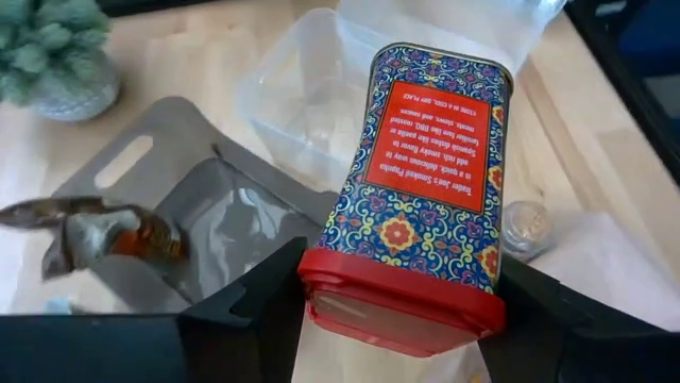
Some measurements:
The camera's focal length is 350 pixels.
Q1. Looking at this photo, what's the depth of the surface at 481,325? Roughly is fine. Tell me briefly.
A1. 72 mm or so.

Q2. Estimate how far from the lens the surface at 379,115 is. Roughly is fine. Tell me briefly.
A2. It's 93 mm away.

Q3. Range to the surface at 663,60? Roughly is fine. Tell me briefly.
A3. It's about 755 mm away.

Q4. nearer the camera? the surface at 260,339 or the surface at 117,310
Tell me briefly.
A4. The surface at 260,339 is nearer.

